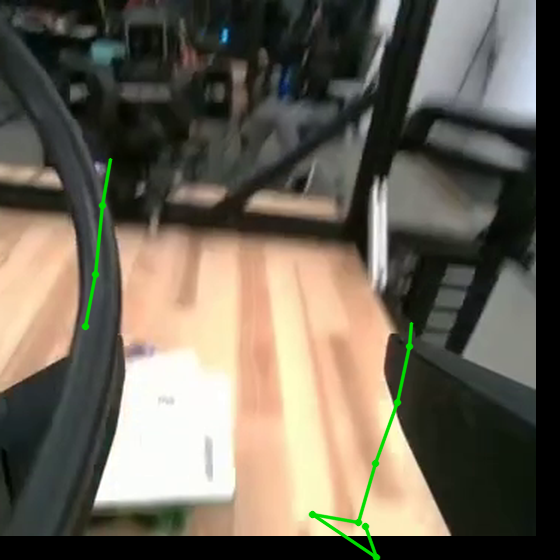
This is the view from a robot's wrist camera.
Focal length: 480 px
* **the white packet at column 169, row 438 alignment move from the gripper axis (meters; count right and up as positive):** [-0.040, -0.147]
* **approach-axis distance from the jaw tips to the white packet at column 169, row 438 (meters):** 0.154
